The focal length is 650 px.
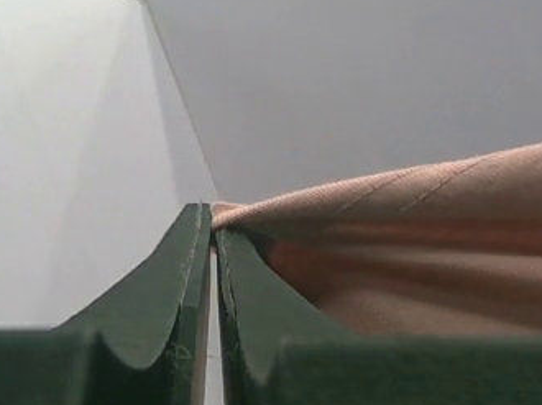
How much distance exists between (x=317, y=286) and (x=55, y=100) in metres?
0.53

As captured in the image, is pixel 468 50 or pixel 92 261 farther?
pixel 468 50

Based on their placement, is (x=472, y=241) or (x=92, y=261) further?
(x=92, y=261)

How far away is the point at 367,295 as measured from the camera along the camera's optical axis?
12.8cm

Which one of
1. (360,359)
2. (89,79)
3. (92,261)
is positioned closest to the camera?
(360,359)

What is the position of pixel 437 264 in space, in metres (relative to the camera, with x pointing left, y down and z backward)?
(-0.031, 0.011, -0.124)

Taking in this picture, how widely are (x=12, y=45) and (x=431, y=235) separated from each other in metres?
0.54

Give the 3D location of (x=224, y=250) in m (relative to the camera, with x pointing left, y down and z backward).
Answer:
(0.008, 0.008, -0.114)

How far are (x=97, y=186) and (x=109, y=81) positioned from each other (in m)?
0.15

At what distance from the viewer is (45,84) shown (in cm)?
59.4

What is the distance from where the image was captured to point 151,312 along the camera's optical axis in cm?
8.6

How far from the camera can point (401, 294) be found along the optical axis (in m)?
0.13

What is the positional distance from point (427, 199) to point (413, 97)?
2.040 feet

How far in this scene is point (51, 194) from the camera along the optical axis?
55.1 cm

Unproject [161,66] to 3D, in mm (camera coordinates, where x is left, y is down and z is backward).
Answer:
(143, -178, -823)

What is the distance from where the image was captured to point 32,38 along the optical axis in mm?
599

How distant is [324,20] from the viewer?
746 mm

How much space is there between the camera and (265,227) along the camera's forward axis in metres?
0.13

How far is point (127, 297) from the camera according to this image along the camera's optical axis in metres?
0.09

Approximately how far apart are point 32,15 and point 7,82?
0.10 m

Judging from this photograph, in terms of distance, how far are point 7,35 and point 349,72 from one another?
37.7 cm

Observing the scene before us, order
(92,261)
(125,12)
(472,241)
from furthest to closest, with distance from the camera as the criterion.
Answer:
1. (125,12)
2. (92,261)
3. (472,241)

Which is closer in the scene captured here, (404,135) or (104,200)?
(104,200)
